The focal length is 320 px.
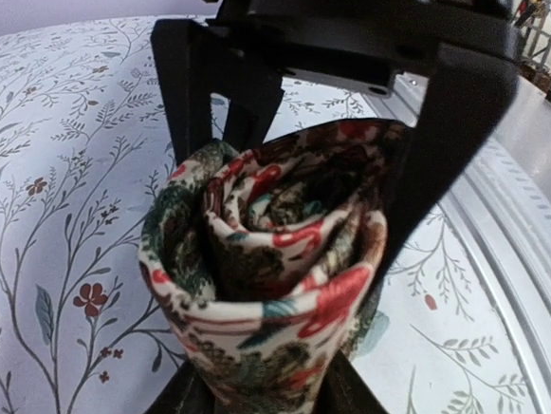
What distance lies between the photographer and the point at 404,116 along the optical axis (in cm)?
26.5

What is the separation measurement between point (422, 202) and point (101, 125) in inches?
8.29

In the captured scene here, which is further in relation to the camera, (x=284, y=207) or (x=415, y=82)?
(x=415, y=82)

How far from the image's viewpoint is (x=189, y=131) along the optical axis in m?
0.097

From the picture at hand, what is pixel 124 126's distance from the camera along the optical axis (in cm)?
20.2

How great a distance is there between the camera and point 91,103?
0.222 meters

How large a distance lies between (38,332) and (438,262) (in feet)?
0.607

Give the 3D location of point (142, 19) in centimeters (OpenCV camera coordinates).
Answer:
(-21.3, -30.2, 43.1)

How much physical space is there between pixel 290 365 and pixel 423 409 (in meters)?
0.081

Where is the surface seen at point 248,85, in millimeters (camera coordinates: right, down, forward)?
(-10, -46, 116)

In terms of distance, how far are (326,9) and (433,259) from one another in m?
0.131

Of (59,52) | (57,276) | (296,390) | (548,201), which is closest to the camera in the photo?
(296,390)

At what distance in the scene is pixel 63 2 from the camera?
0.439 m

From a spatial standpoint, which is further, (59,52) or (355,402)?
(59,52)

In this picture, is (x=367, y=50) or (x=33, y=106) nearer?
(x=367, y=50)

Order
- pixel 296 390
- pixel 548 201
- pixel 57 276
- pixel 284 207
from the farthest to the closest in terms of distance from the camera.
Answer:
pixel 548 201 → pixel 57 276 → pixel 284 207 → pixel 296 390

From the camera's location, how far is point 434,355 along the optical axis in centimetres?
11.3

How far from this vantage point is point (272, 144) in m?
0.091

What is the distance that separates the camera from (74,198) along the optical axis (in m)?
0.149

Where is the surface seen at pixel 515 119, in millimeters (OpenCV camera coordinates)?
(307, -109, 325)

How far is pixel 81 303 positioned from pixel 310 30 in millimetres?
127

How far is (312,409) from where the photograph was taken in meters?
0.077

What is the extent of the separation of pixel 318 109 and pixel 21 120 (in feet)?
0.799
